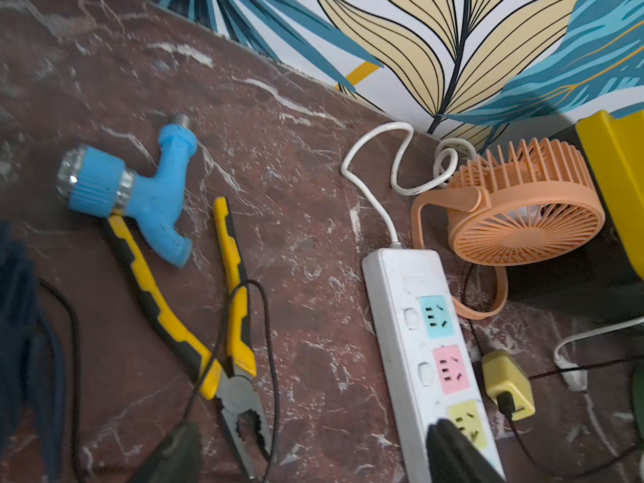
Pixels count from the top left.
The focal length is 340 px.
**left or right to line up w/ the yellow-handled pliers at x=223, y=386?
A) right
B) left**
B) left

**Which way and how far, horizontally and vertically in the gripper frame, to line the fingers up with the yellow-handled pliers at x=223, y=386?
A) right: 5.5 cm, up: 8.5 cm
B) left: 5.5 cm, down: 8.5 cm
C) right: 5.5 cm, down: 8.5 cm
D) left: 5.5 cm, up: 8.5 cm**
B) left: 5.5 cm, down: 8.5 cm

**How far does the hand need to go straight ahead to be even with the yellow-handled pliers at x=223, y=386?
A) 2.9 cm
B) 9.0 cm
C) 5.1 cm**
B) 9.0 cm

